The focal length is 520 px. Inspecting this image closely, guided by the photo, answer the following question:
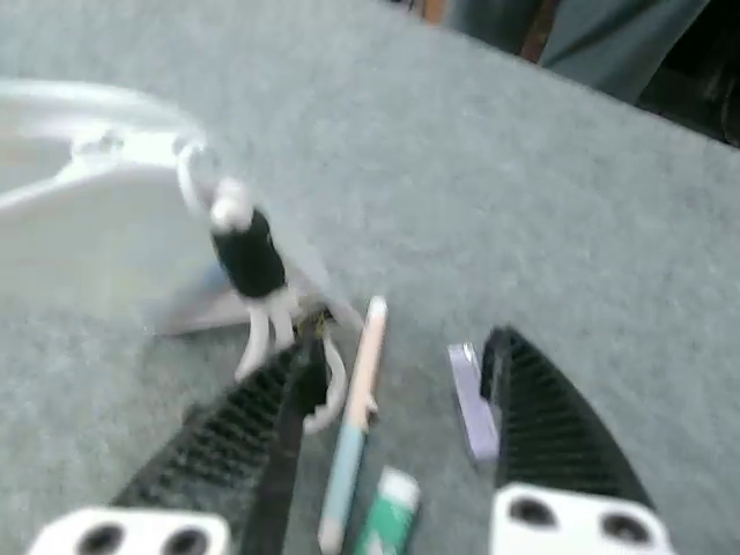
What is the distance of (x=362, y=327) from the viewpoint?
31.6 centimetres

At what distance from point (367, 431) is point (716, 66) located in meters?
1.402

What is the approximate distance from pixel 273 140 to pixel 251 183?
3.8 centimetres

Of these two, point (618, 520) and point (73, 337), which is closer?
point (618, 520)

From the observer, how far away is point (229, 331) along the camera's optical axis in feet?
1.047

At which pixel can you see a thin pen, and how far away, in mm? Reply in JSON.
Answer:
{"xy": [353, 415], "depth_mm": 281}

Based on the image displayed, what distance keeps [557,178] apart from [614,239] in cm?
5.9

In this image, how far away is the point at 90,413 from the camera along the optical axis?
0.965 ft

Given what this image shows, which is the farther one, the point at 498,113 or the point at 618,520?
the point at 498,113

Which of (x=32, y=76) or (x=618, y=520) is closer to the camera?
(x=618, y=520)

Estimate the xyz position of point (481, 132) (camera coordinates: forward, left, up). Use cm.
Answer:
(38.8, -7.6, 10.8)

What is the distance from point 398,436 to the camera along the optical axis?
289 mm

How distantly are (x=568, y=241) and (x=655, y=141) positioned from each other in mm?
117

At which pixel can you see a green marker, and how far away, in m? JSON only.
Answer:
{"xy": [389, 519], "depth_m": 0.254}

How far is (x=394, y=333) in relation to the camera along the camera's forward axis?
31.8 cm

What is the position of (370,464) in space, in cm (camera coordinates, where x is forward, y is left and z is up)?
(28.2, 0.5, -10.1)

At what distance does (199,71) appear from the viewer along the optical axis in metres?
0.402

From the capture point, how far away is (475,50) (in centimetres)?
43.0

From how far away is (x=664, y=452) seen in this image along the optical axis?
28.7cm
